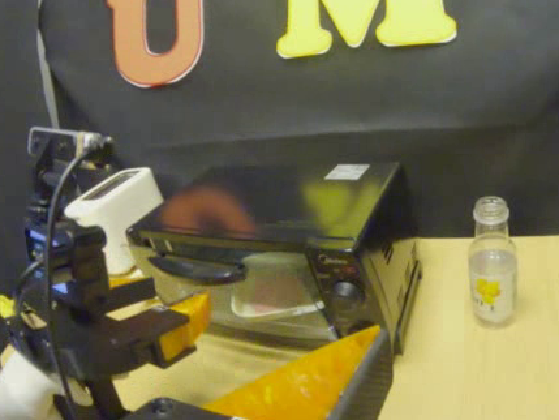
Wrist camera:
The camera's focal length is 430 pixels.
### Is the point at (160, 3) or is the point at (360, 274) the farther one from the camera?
That's the point at (160, 3).

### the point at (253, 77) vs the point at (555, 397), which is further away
The point at (253, 77) is deeper.

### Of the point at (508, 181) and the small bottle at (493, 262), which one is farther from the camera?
I think the point at (508, 181).

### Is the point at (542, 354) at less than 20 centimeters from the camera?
No.

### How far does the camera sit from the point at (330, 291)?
I'd estimate 44.0 centimeters.

